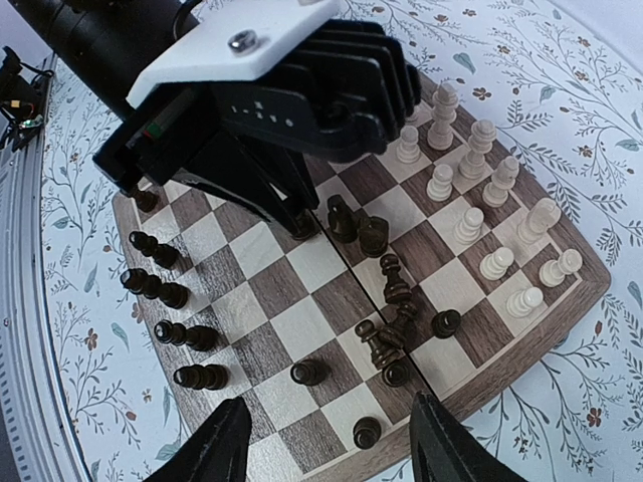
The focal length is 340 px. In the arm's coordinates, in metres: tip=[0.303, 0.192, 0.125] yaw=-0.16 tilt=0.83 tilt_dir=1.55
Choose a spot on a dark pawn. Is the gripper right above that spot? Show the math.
Dark pawn: at (367, 431)
Spot straight below the gripper: (353, 392)
Gap right in the picture: about 0.008 m
Gap up in the picture: about -0.019 m
Picture right, in the arm's axes = (cos(yaw), sin(yaw)) = (cos(-0.16), sin(-0.16)) = (0.987, -0.159)
Picture up, in the arm's axes = (-sin(yaw), cos(yaw)) = (0.159, 0.987)
Move = gap right * picture right + gap up * picture up = 0.008 * (0.987, -0.159) + (-0.019) * (0.159, 0.987) = (0.005, -0.020) m
Target = tip + move = (0.303, 0.192) + (0.005, -0.020) = (0.308, 0.172) m
Length of the move = sqrt(0.005^2 + (-0.020)^2) = 0.021 m
Lined up (within 0.02 m)? 0.021 >= 0.02, so no
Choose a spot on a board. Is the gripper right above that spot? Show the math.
Board: at (284, 300)
Spot straight below the gripper: (353, 392)
Gap right in the picture: about -0.039 m
Gap up in the picture: about 0.055 m
Picture right, in the arm's axes = (cos(yaw), sin(yaw)) = (cos(-0.16), sin(-0.16)) = (0.987, -0.159)
Picture up, in the arm's axes = (-sin(yaw), cos(yaw)) = (0.159, 0.987)
Move = gap right * picture right + gap up * picture up = -0.039 * (0.987, -0.159) + 0.055 * (0.159, 0.987) = (-0.030, 0.060) m
Target = tip + move = (0.303, 0.192) + (-0.030, 0.060) = (0.273, 0.252) m
Length of the move = sqrt((-0.030)^2 + 0.060^2) = 0.067 m
Lined up (within 0.02 m)? 0.067 >= 0.02, so no
